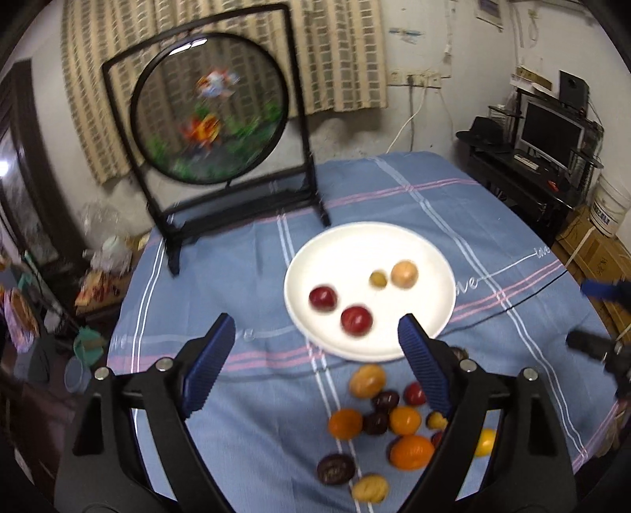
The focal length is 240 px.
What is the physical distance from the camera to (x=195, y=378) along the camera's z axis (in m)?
0.07

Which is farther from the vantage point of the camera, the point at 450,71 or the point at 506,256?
the point at 450,71

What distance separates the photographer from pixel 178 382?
0.06m

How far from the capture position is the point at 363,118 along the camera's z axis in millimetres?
1028

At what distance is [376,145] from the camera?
114.1 centimetres

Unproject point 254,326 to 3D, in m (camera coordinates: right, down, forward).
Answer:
(-0.090, 0.114, 0.339)

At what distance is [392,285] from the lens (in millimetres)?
359

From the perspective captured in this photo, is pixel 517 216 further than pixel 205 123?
Yes

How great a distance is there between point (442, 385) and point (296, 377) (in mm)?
251

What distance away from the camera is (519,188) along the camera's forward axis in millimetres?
767

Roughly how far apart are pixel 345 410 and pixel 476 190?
59.0 centimetres

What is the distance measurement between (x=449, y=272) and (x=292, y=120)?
94.9cm

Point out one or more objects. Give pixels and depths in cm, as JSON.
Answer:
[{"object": "white plate", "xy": [434, 253], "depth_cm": 36.4}, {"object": "blue cloth", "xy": [245, 276], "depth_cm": 41.1}]

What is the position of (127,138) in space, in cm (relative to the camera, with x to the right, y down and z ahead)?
(-34.1, -20.2, 30.5)

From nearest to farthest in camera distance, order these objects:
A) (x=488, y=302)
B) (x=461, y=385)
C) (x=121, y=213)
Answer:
(x=461, y=385) < (x=488, y=302) < (x=121, y=213)

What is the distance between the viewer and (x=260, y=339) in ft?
1.05

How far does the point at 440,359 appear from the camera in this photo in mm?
74

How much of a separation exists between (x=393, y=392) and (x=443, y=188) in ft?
1.58
